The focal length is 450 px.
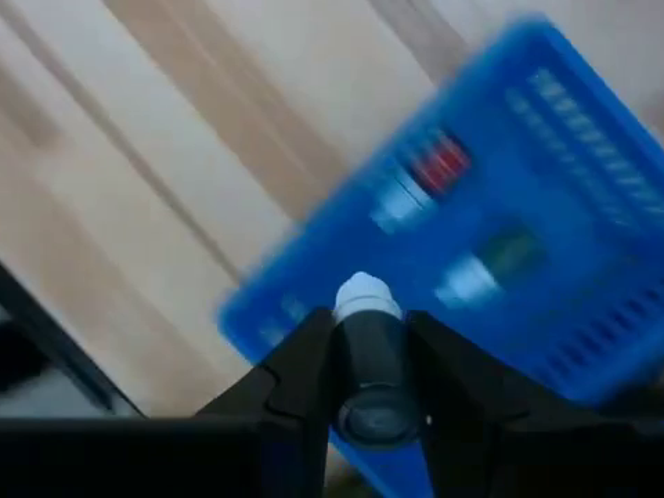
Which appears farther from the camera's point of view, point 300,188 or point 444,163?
point 300,188

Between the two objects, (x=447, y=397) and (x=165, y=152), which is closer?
(x=447, y=397)

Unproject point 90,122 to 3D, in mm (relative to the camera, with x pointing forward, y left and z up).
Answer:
(222, 121, 63)

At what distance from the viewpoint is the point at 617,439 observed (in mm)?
38

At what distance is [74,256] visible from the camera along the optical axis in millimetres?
239

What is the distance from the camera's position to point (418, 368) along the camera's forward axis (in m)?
0.091

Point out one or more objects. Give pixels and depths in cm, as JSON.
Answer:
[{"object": "white cap", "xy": [365, 292], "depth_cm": 10.9}, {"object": "blue basket", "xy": [605, 237], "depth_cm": 19.9}]

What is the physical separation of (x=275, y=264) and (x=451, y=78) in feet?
0.372

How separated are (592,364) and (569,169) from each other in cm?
7.9

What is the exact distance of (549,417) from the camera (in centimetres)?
5.9

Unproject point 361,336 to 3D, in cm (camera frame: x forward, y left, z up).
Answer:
(9.3, -0.6, -1.8)

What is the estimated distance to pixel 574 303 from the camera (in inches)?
7.86

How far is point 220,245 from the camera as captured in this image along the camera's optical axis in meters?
0.226

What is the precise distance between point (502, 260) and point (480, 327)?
33 mm

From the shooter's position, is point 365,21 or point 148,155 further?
point 148,155

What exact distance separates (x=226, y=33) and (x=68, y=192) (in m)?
0.116

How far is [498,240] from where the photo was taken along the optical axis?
0.205 metres

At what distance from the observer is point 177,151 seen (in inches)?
8.64
